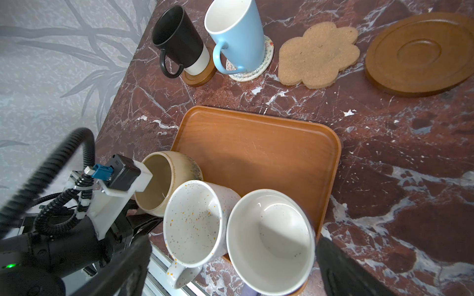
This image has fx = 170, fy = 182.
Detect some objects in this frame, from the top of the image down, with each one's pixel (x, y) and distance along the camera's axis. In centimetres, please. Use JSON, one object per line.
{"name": "light blue mug", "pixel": [235, 27], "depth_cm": 24.2}
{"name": "black and white mug", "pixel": [176, 37], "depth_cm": 31.8}
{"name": "flower-shaped cork coaster", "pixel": [315, 59], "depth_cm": 27.8}
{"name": "round patterned coaster", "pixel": [242, 77], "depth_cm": 34.1}
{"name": "round wooden coaster", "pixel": [199, 80], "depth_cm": 39.5}
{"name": "brown rectangular tray", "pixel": [244, 153], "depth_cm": 29.7}
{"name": "speckled white mug", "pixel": [197, 213], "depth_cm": 27.0}
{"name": "white mug", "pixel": [270, 240], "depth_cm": 23.1}

